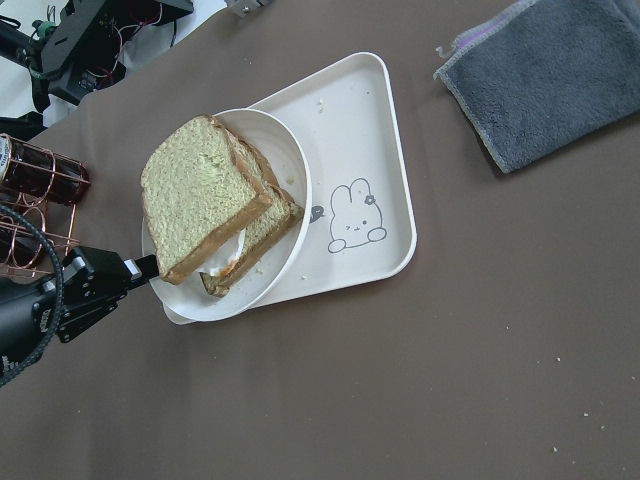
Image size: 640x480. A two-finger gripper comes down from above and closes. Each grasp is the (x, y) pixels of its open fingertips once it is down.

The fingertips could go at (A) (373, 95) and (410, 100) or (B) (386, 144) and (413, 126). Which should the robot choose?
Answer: B

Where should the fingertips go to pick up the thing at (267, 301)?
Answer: [[388, 155], [416, 145]]

